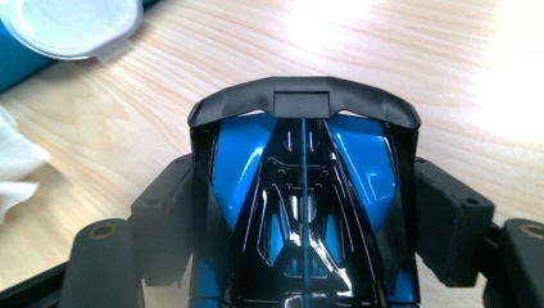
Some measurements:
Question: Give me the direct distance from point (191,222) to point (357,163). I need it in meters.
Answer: 0.049 metres

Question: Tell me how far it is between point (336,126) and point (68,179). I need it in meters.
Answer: 0.152 metres

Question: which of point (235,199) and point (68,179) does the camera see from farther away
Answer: point (68,179)

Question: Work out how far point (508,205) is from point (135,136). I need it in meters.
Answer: 0.192 metres

